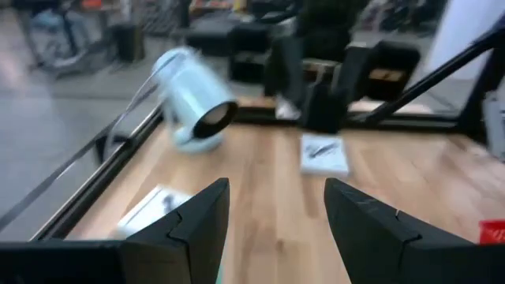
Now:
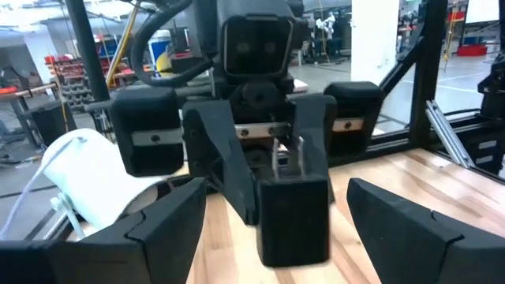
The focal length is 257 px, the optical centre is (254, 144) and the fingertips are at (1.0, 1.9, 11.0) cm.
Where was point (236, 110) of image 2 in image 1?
[306, 47]
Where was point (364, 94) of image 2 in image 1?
[404, 52]
